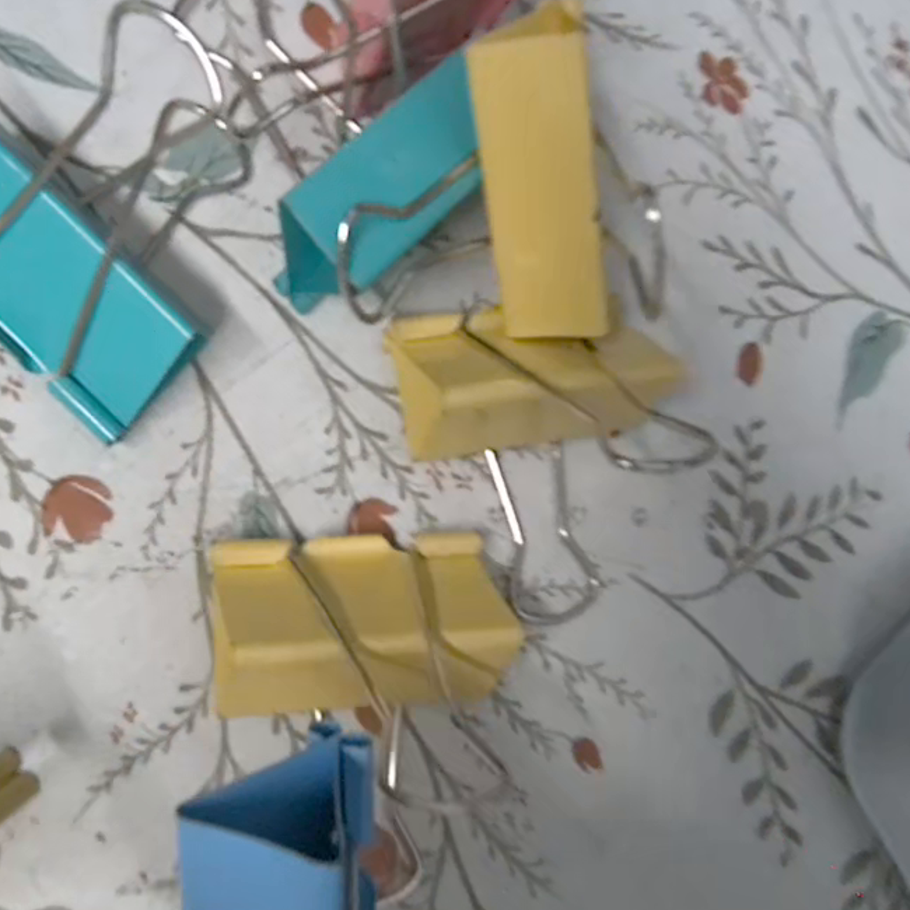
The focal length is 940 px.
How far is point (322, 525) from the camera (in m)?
0.17
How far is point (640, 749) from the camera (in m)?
0.19
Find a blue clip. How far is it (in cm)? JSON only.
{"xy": [391, 185], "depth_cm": 16.3}
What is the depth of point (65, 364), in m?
0.16
